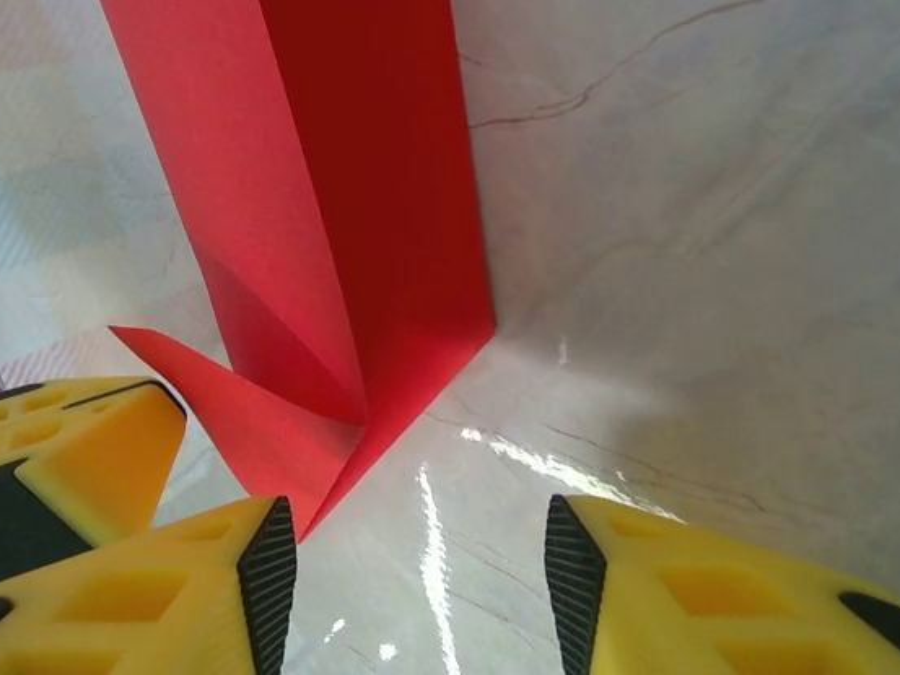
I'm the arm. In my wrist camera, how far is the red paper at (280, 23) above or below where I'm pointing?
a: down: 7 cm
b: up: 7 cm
b
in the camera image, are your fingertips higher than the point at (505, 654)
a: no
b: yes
b
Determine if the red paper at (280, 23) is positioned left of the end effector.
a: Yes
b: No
a
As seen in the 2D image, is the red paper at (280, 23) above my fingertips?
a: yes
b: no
a
